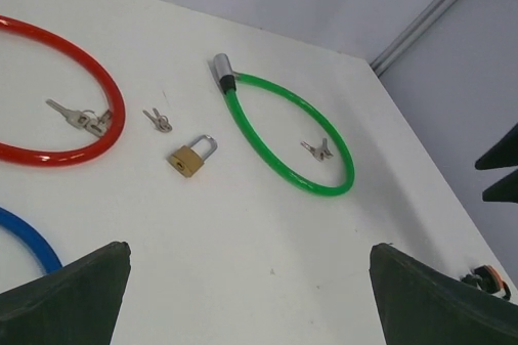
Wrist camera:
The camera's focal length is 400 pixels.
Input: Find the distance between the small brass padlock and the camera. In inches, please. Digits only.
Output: 17
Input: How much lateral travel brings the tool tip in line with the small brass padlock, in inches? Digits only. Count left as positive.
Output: 3
